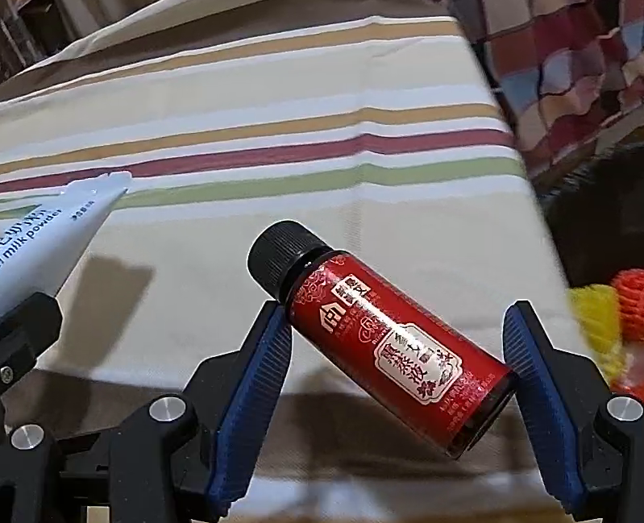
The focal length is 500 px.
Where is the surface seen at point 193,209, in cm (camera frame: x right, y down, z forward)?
(-6.0, -2.3, 22.5)

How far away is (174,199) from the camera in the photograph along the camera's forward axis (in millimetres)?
233

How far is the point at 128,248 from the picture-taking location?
0.220 m

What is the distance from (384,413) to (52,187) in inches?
9.22

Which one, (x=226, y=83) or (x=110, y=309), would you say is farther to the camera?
(x=226, y=83)

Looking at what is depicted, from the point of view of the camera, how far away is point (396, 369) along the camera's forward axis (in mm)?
99

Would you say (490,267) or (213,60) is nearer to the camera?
(490,267)

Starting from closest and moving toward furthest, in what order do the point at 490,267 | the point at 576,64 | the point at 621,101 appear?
the point at 490,267, the point at 576,64, the point at 621,101

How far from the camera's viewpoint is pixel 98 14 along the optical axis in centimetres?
166.2

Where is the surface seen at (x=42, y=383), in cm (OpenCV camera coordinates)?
(-12.0, 5.5, 18.5)

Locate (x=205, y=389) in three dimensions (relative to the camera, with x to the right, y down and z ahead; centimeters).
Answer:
(-2.2, 2.5, 9.1)

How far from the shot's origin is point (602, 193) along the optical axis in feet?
0.931

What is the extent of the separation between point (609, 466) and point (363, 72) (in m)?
0.241

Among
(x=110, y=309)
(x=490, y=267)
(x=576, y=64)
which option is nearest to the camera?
(x=490, y=267)

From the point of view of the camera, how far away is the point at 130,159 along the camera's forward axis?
264 mm

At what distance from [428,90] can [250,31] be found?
6.00 inches

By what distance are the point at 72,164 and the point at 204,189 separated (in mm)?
112

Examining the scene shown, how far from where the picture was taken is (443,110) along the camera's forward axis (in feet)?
0.745

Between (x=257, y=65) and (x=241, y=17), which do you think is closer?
(x=257, y=65)

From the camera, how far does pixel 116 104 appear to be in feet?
1.009

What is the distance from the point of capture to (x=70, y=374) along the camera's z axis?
18.5 cm

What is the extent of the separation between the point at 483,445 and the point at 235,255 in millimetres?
120
